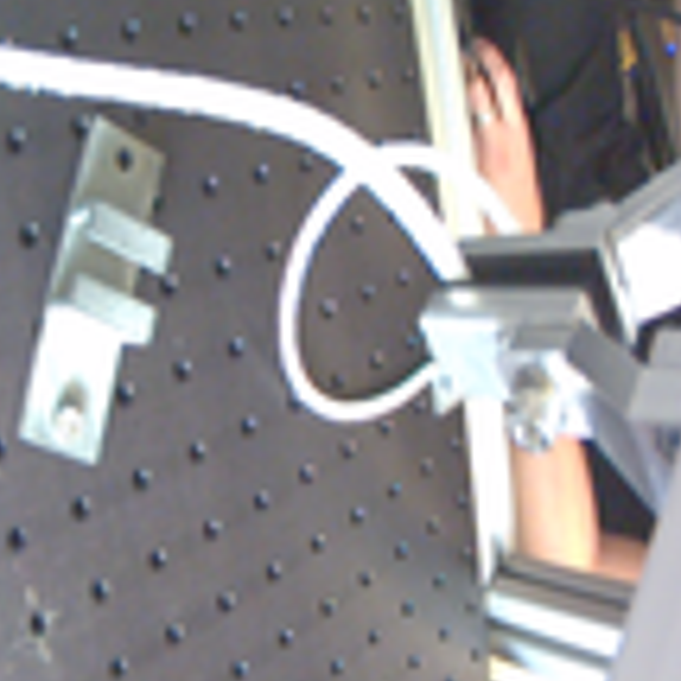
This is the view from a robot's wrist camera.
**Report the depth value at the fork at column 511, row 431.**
Fork not visible.

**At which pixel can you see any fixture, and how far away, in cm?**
column 98, row 276, 21.5 cm

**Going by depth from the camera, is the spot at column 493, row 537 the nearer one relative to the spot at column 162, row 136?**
No.

